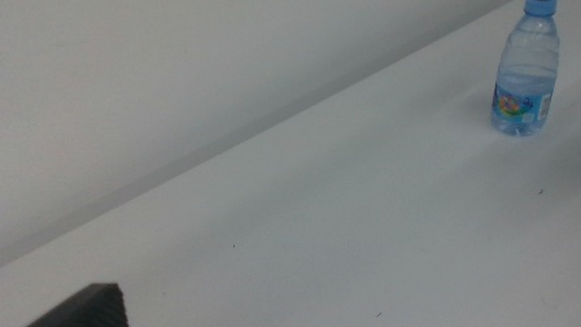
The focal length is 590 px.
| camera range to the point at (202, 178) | 66 centimeters |
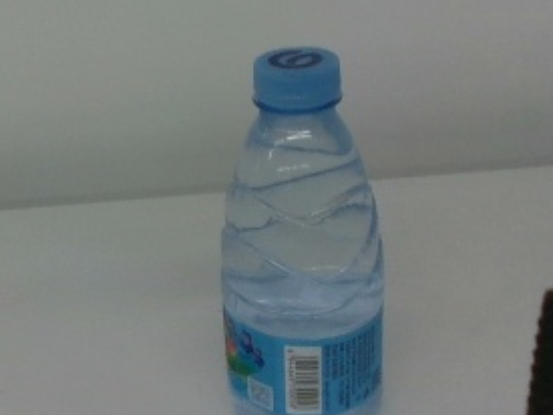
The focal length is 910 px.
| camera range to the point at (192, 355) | 45 centimeters |
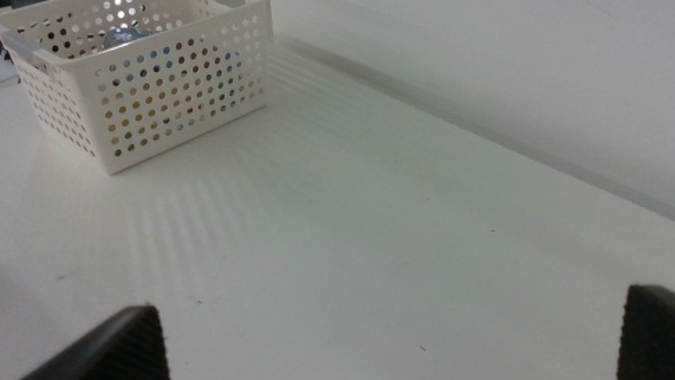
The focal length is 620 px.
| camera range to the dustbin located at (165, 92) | 72 centimeters |
